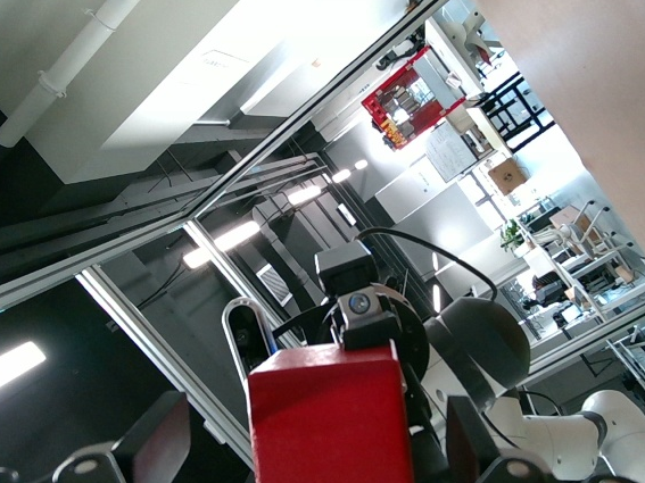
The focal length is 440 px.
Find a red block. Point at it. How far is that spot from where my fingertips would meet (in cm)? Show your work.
Where the fingertips would meet: at (322, 405), depth ~ 16.4 cm
Red block: at (327, 402), depth ~ 16.8 cm
Ahead = object depth - fingertip depth = 16.8 - 16.4 = 0.4 cm
Right of the fingertips ~ 0.2 cm
Down from the fingertips ~ 0.1 cm
Straight-line distance = sqrt(ahead**2 + right**2 + down**2) = sqrt(0.4**2 + 0.2**2 + 0.1**2) = 0.5 cm
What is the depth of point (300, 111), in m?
1.41
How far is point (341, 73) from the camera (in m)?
1.36
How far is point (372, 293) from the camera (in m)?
0.22
